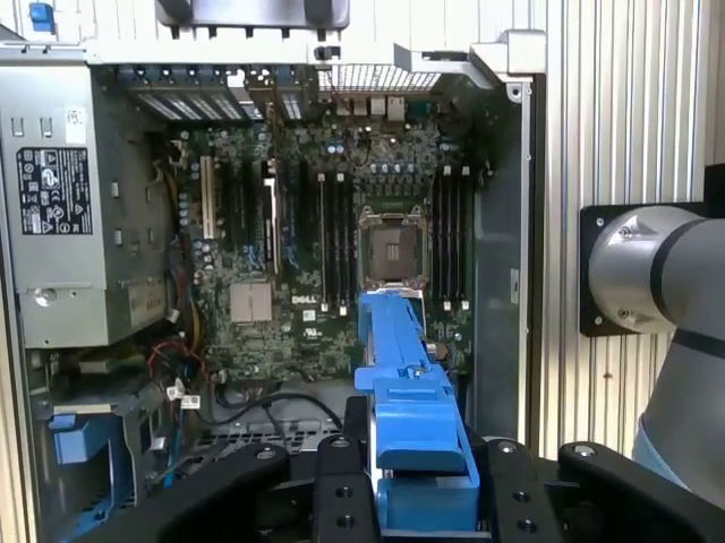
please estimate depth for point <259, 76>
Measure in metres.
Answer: Around 0.353 m.
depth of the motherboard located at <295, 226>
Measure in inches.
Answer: Around 19.4 in.
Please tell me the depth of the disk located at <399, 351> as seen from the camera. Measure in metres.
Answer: The camera is 0.169 m from the disk located at <399, 351>.
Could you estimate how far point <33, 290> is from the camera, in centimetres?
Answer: The camera is 33.9 cm from point <33, 290>.
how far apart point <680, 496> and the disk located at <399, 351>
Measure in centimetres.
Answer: About 9.4 cm, straight-line.
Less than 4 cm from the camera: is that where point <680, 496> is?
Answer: no
